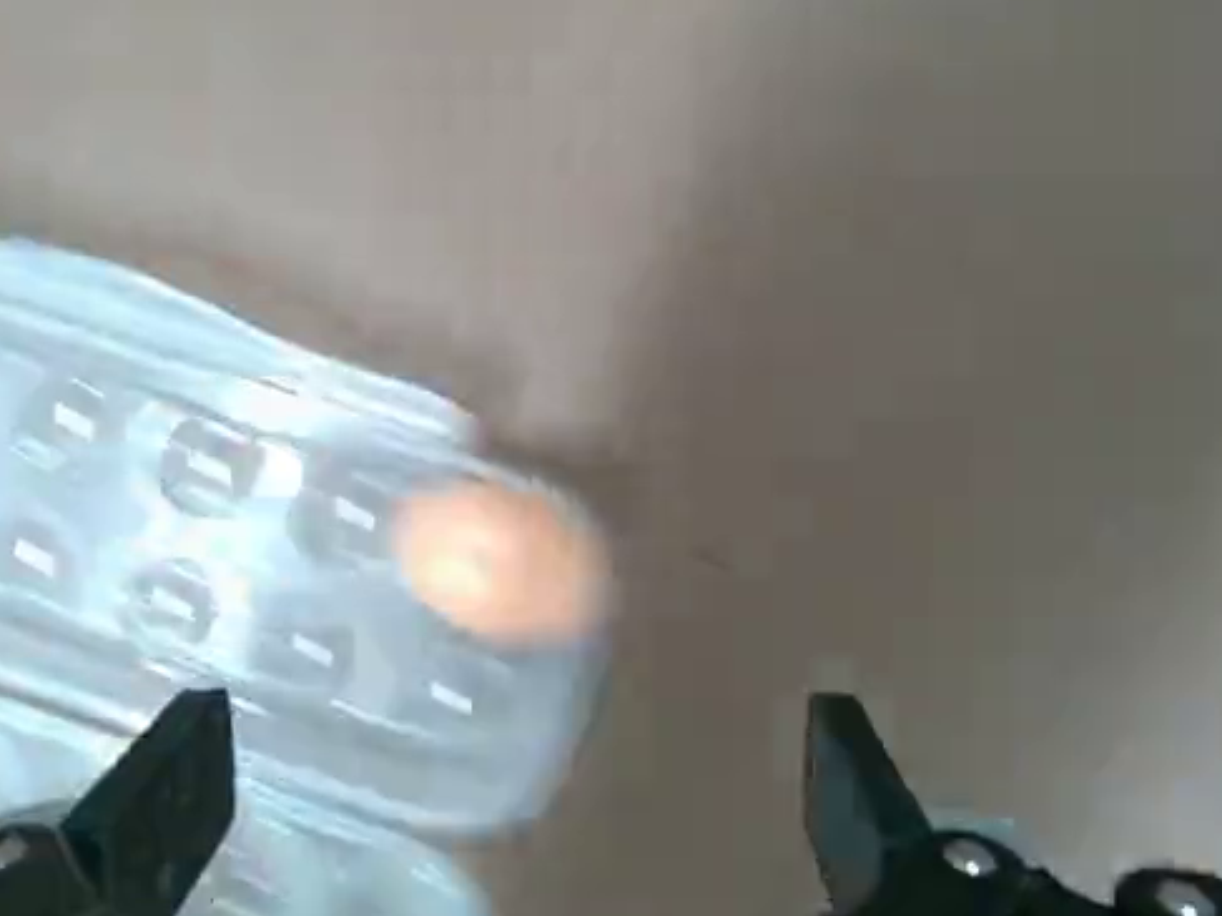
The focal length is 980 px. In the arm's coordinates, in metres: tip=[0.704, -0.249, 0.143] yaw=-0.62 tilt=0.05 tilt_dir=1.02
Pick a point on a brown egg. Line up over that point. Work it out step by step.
Brown egg: at (490, 553)
Going straight down, the gripper lands at: (552, 555)
Offset right in the picture ≈ -0.017 m
Offset up in the picture ≈ -0.001 m
Picture right, in the arm's axes = (cos(yaw), sin(yaw)) = (cos(-0.62), sin(-0.62)) = (0.814, -0.581)
Picture up, in the arm's axes = (-sin(yaw), cos(yaw)) = (0.581, 0.814)
Move = offset right * picture right + offset up * picture up = -0.017 * (0.814, -0.581) + (-0.001) * (0.581, 0.814) = (-0.014, 0.009) m
Goal = tip + move = (0.704, -0.249) + (-0.014, 0.009) = (0.690, -0.240) m
Distance to move = sqrt((-0.014)^2 + 0.009^2) = 0.017 m
Lined up before moving (within 0.02 m)? 0.017 < 0.02, so yes
